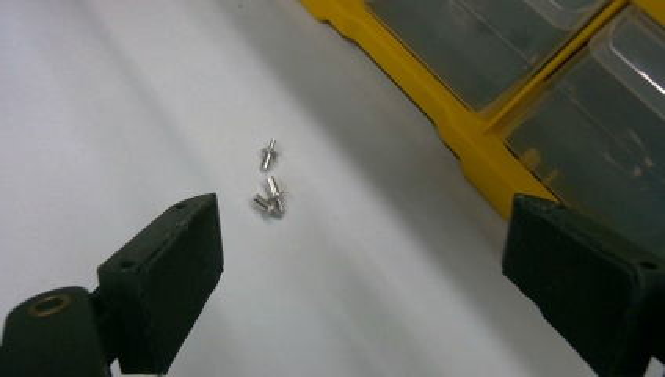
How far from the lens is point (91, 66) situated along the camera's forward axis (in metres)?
0.188

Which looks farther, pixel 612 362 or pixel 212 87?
pixel 212 87

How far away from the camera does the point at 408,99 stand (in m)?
0.218

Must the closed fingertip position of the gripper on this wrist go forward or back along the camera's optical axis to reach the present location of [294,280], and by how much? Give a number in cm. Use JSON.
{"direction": "forward", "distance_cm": 4.9}

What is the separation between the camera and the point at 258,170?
0.180 metres

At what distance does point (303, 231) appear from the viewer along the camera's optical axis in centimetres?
17.1

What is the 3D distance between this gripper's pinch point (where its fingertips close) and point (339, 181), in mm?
75

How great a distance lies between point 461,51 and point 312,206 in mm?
112

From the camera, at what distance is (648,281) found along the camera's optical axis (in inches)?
2.33

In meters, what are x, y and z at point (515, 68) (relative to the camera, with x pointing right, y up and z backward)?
(0.086, 0.056, -0.159)

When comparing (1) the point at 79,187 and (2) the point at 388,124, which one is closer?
(1) the point at 79,187

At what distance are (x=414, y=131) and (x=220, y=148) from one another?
11.4cm

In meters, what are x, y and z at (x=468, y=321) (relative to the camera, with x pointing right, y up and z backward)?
(0.067, -0.065, -0.167)

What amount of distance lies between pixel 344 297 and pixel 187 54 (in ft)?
0.545

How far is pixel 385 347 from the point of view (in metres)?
0.156

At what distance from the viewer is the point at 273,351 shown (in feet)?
0.486

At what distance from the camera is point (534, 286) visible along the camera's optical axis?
82 mm

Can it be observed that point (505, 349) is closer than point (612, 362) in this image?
No

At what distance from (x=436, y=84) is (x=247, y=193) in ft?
0.403

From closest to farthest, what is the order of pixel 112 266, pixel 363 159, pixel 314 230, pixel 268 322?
pixel 112 266 → pixel 268 322 → pixel 314 230 → pixel 363 159

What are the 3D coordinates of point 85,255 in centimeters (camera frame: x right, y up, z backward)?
(-10.9, -3.0, -15.0)

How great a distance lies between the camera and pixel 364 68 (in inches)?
8.75

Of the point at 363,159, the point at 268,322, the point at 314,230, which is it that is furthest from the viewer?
the point at 363,159

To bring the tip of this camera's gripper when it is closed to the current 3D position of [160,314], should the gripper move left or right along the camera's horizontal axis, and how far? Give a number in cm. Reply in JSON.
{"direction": "left", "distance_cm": 4.3}

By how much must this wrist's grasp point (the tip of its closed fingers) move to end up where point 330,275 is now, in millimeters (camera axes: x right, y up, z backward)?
(-10, -36, -53)

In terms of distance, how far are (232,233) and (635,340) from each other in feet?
0.481

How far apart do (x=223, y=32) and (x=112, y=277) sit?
19.4 centimetres
